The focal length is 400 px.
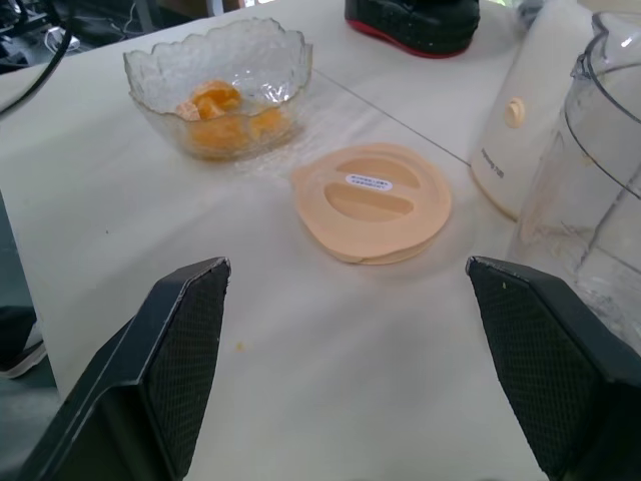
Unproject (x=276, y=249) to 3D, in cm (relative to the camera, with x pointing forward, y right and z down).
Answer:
(31.9, -3.2, 0.7)

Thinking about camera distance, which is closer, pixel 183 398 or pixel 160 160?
pixel 183 398

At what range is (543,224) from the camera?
0.183m

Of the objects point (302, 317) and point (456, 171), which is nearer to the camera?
point (302, 317)

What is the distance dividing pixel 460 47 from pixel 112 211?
0.484 meters

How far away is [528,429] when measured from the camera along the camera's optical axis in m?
0.075

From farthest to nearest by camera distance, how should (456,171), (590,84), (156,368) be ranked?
(456,171), (590,84), (156,368)

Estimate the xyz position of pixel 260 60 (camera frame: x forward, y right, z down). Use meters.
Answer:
(0.452, -0.065, -0.205)

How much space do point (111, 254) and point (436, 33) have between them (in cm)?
47.1

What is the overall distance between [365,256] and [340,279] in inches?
1.00

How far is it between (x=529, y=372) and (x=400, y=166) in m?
0.293

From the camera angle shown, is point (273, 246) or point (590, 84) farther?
point (273, 246)

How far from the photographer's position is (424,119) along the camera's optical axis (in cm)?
44.4

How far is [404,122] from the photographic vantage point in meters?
0.441

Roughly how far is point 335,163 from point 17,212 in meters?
0.289

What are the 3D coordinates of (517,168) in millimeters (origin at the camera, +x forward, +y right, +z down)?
(313, 158, -56)

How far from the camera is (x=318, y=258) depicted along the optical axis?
312 mm

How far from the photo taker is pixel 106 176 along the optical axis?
1.251 feet

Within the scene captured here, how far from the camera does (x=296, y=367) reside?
253 mm

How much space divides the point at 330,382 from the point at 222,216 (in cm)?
17.1

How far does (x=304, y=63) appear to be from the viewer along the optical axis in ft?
1.320

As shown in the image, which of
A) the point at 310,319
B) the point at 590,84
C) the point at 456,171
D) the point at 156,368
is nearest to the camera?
the point at 156,368

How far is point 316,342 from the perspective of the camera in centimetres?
26.4
